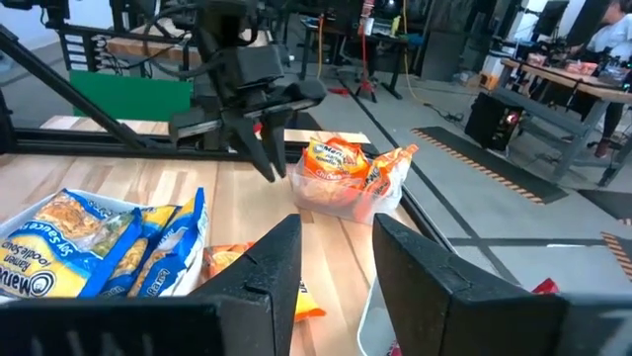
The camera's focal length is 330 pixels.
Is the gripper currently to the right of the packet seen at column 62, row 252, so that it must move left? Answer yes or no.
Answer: yes
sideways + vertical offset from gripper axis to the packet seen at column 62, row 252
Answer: You'd move 24.0 centimetres to the left and 11.2 centimetres down.
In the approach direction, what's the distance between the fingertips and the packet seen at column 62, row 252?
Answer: Estimated 15.4 centimetres.
